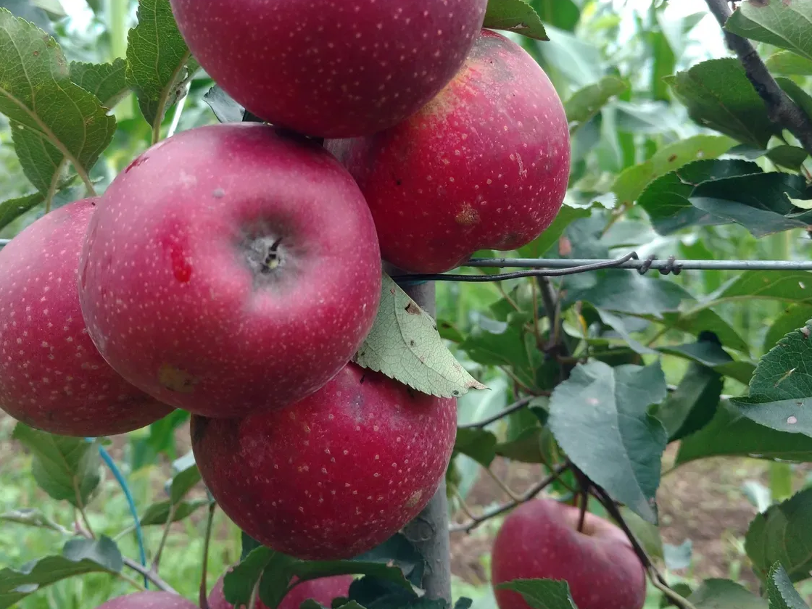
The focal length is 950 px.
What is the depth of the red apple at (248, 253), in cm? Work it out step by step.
Opposite edges: (80, 270), (381, 270)
True size: about 6.7 cm
Size in pixels = 381 - 80 = 301 px
Depth = focal length * true size / size in pixels = 950 * 6.7 / 301 = 21.1 cm
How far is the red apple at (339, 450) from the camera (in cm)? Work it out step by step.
Opposite edges: (192, 445), (454, 445)
True size: about 7.0 cm
Size in pixels = 454 - 192 = 262 px
Depth = focal length * true size / size in pixels = 950 * 7.0 / 262 = 25.4 cm
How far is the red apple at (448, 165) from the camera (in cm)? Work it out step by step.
Opposite edges: (376, 231), (560, 99)
True size: about 6.0 cm
Size in pixels = sqrt((560 - 376)^2 + (231 - 99)^2) = 226 px
Depth = focal length * true size / size in pixels = 950 * 6.0 / 226 = 25.2 cm
